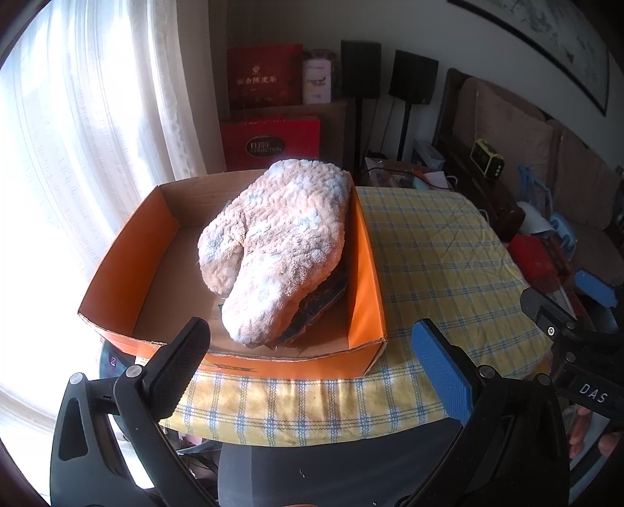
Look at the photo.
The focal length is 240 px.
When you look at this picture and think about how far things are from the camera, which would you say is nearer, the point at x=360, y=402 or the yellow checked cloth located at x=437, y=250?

The point at x=360, y=402

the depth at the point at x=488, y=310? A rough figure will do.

262 millimetres

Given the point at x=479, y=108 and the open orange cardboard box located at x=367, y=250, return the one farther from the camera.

The point at x=479, y=108

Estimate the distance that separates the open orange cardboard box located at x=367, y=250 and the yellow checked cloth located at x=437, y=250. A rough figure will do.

201 millimetres

